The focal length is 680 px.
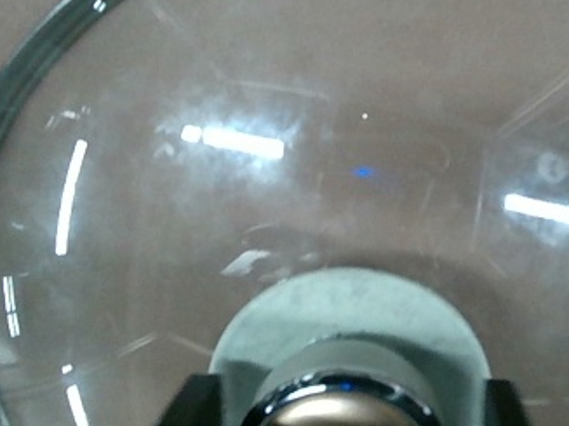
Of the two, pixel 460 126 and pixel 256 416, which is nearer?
pixel 256 416

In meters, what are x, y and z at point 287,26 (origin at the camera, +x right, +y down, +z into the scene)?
(0.001, -0.049, 0.178)

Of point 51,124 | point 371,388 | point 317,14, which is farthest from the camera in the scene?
point 51,124

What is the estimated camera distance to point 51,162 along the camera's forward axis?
0.201 metres

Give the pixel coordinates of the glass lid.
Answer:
(355,99)

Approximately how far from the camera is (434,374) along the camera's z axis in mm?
154

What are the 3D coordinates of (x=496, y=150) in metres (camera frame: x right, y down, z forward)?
(0.057, -0.017, 0.176)

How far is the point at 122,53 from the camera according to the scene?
0.186 meters

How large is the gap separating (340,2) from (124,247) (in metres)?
0.092

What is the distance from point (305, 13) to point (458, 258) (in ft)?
0.258

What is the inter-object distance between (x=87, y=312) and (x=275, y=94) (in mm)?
87

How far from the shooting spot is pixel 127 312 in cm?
20.8

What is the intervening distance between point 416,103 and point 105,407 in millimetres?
131

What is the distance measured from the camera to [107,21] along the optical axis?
0.608 ft

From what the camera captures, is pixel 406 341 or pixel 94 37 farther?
pixel 94 37

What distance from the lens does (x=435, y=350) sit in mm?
154

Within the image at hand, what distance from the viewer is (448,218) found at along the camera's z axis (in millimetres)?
182

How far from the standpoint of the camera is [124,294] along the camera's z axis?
0.207m
